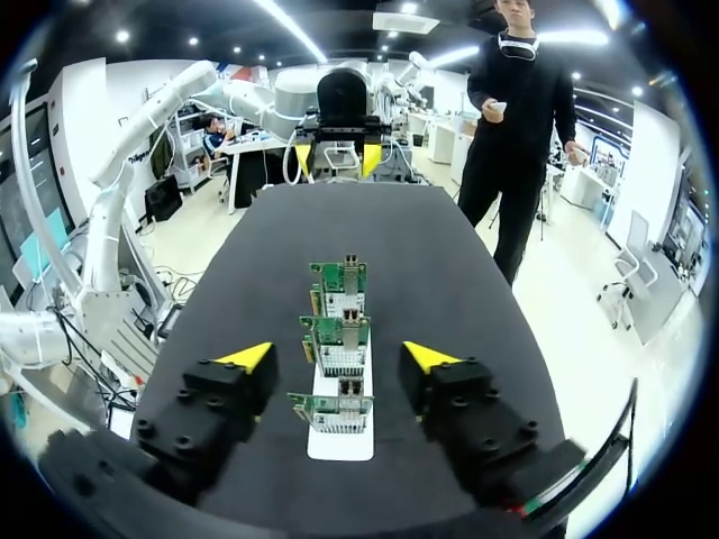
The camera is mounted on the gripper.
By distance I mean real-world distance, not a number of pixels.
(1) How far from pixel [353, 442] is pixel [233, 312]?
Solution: 30 centimetres
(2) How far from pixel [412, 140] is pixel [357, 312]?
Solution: 534 centimetres
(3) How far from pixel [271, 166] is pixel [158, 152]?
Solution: 201 centimetres
